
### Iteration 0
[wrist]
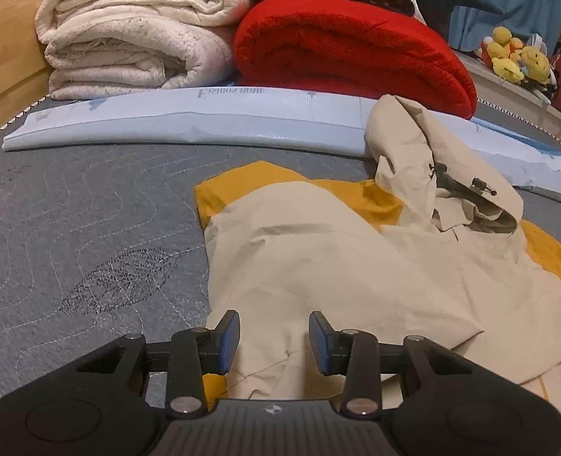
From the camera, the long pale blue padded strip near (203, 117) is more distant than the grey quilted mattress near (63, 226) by 6.9 in.
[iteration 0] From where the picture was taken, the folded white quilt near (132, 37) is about 20.2 in away.
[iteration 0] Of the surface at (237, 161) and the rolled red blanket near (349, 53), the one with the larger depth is the rolled red blanket near (349, 53).

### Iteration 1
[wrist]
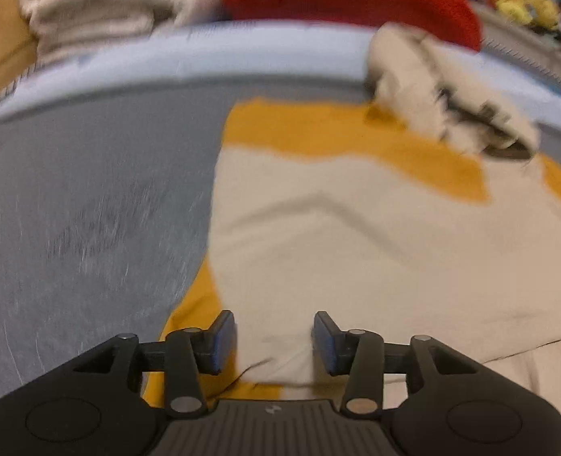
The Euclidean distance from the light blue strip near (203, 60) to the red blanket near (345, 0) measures 12.3 in.

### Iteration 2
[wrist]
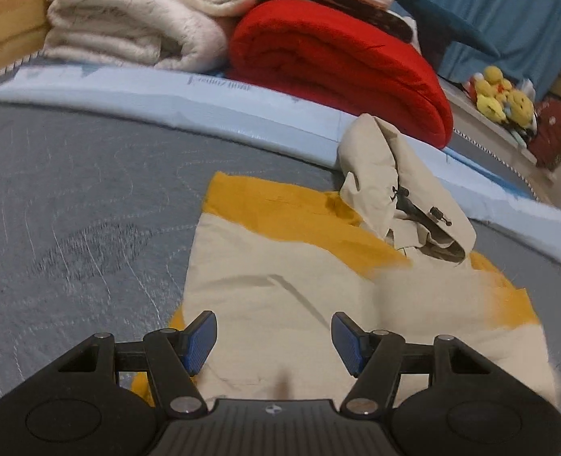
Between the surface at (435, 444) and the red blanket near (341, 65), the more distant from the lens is the red blanket near (341, 65).
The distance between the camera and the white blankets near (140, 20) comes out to 20.1 in.
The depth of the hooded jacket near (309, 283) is 12.0 in.
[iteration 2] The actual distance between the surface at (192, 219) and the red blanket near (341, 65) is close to 18.3 in.
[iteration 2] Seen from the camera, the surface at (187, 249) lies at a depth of 12.6 in.

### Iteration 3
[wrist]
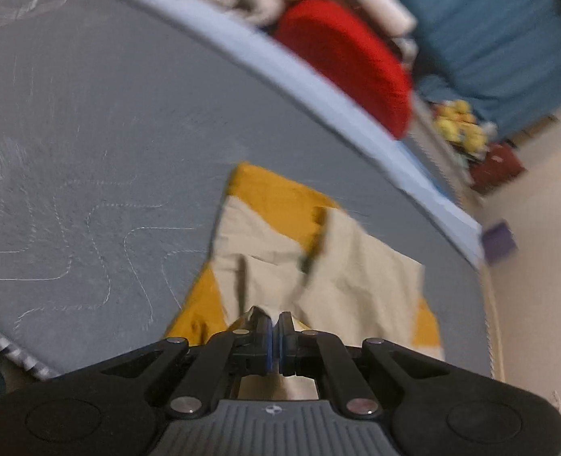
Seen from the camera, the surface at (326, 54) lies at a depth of 32.7 in.

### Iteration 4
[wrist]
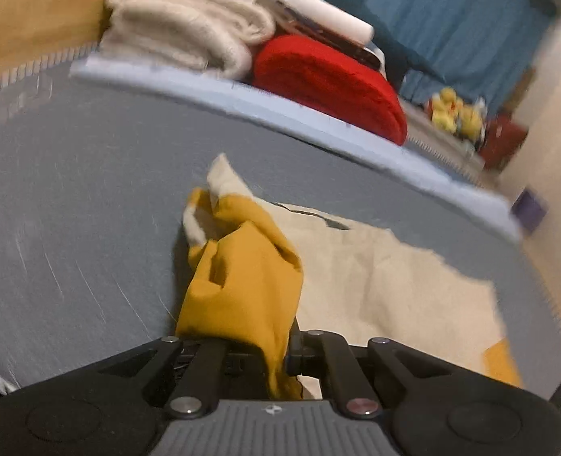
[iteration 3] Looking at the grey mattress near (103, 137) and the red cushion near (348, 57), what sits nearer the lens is the grey mattress.
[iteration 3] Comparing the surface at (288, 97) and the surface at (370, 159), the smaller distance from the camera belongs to the surface at (288, 97).
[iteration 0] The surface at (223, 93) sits 21.2 in from the camera.
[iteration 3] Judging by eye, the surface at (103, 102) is 14.5 in from the camera.
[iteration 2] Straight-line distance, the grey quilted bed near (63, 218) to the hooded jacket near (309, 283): 11.8 in.
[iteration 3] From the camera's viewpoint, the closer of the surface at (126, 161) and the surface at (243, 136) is the surface at (126, 161).
